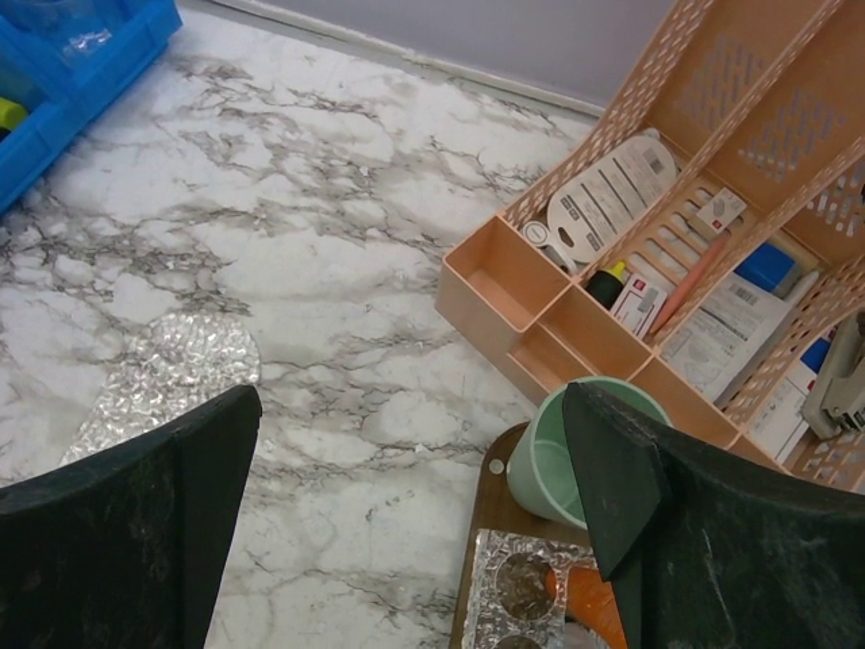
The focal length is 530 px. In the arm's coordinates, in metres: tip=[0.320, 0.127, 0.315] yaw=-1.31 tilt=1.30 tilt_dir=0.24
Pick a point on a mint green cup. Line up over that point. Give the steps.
Mint green cup: pixel (535, 494)
Spot straight below the gripper: (394, 503)
Gap right in the picture ≈ 0.080 m
Gap up in the picture ≈ -0.008 m
Picture right, in the arm's axes = (cos(yaw), sin(yaw)) = (cos(-1.31), sin(-1.31)) = (0.258, -0.966)
Picture up, in the arm's axes = (-sin(yaw), cos(yaw)) = (0.966, 0.258)
Move = gap right × picture right + gap up × picture up = 0.080 × (0.258, -0.966) + (-0.008) × (0.966, 0.258) = (0.013, -0.079) m
New position = tip + move = (0.320, 0.127) + (0.013, -0.079) = (0.333, 0.048) m
Length of the move = √(0.013² + (-0.079)²) = 0.080 m
Lined up before the move (within 0.02 m)? 0.080 ≥ 0.02, so no
